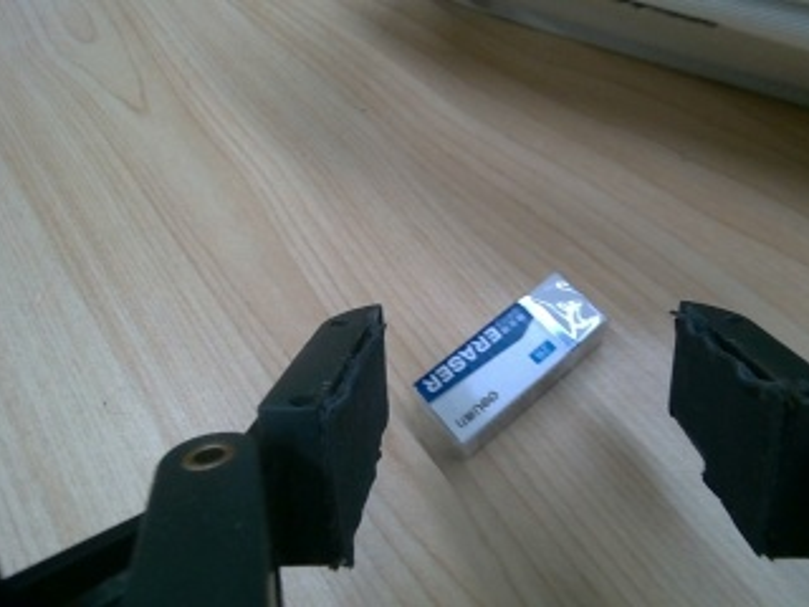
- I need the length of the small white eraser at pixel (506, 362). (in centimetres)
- 4.1cm or so.
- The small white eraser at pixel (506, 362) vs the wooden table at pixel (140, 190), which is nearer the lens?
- The nearer one is the small white eraser.
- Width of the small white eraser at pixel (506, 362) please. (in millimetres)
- Roughly 18mm.
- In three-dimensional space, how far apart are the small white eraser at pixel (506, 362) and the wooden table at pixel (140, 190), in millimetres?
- Around 124mm.
